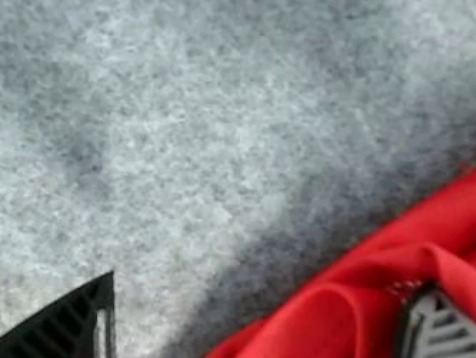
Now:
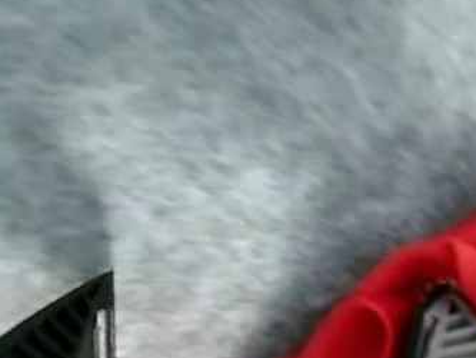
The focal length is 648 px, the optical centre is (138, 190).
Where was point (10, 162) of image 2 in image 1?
[30, 151]
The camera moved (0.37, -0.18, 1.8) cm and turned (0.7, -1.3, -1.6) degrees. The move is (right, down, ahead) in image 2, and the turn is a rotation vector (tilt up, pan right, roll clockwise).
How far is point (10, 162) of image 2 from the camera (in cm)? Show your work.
Same point in image 1: (30, 151)
Lens distortion: small
Corrected for the turn = (30, 151) rotated by (-0.7, 1.3, 1.6) degrees = (46, 156)
Parallax in x = 46 - 10 = 36 px
Pixels from centre = 46 - 138 = -92 px
Depth = (focal length × move right - pixels from centre × move ahead) / parallax = (648 × 0.37 - (-92) × 1.8) / 36 = (239.76 - (-165.6)) / 36 = 405.36 / 36 = 11.3 cm
